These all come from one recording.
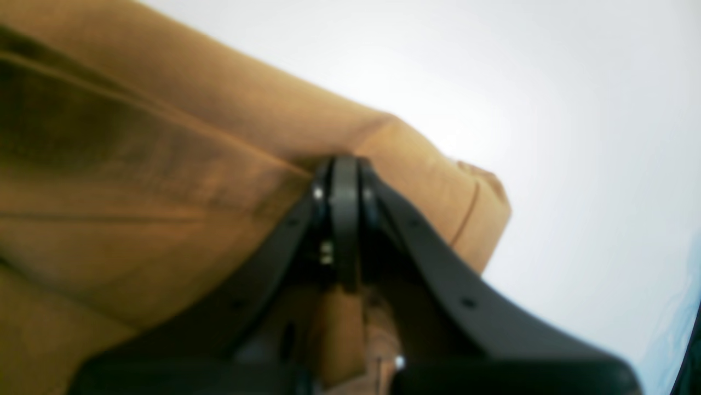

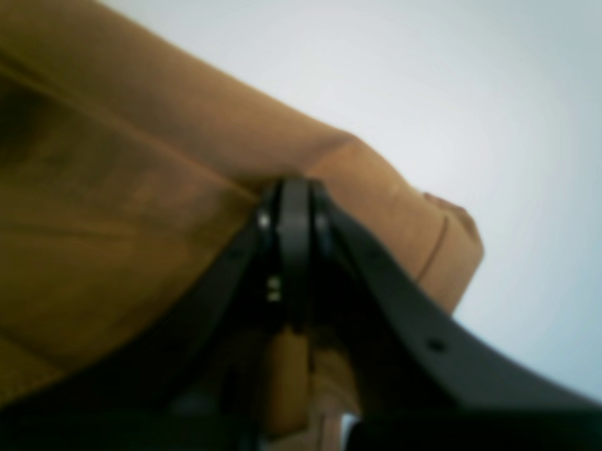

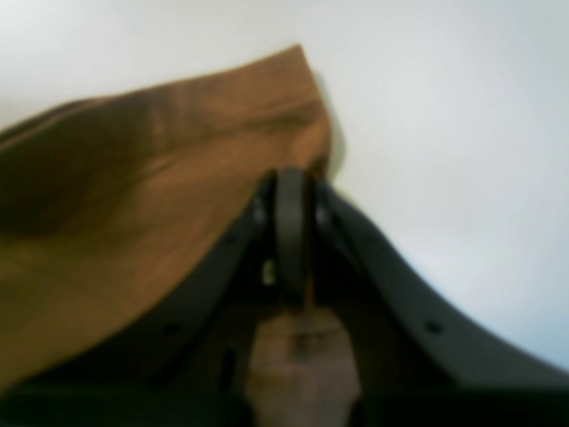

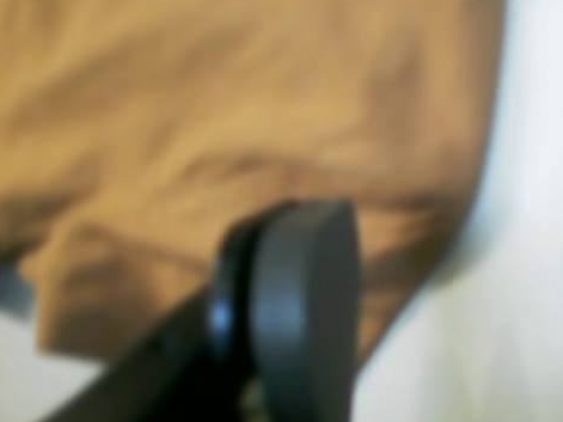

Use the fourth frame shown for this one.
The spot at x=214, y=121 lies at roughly 23.0 centimetres from the camera.
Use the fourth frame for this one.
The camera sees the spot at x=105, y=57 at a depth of 26.4 centimetres.
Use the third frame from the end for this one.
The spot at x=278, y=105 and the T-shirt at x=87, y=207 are 6.9 centimetres apart.
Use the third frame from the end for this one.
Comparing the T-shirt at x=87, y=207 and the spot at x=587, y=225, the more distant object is the spot at x=587, y=225.
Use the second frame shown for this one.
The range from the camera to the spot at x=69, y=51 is 9.8 centimetres.
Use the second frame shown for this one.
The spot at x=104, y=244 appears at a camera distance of 10.7 centimetres.
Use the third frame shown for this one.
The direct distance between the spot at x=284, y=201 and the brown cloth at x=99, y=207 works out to 8.7 centimetres.
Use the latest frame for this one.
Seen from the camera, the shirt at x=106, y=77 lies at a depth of 26.5 centimetres.
